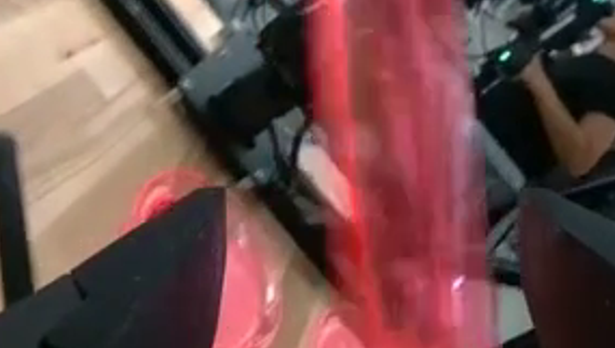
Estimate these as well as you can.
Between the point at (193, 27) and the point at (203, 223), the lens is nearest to the point at (203, 223).
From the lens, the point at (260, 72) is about 66.4 cm away.
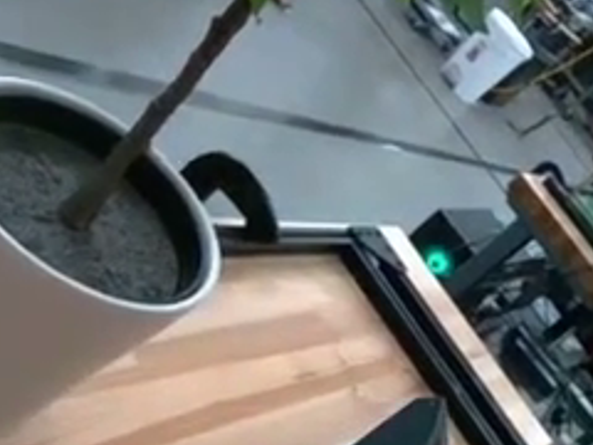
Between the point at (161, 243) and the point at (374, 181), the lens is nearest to the point at (161, 243).
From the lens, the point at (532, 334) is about 264.8 cm away.
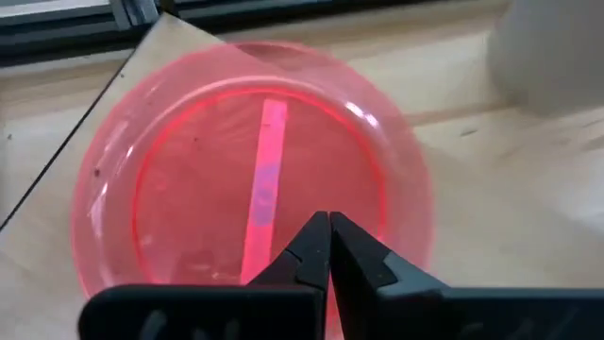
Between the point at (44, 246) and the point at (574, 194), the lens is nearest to the point at (44, 246).
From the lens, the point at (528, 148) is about 21.8 cm away.
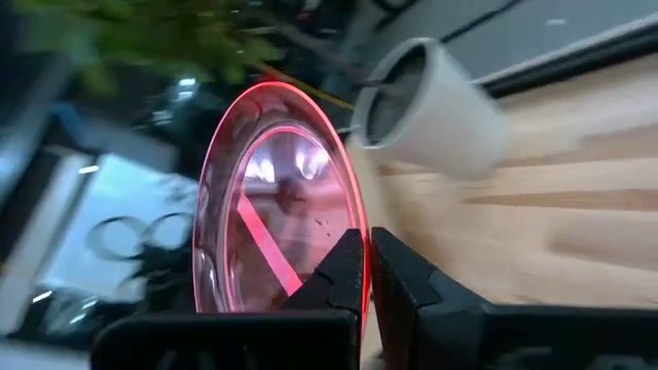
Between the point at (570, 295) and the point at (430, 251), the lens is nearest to the point at (570, 295).
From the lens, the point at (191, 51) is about 29.0 cm away.
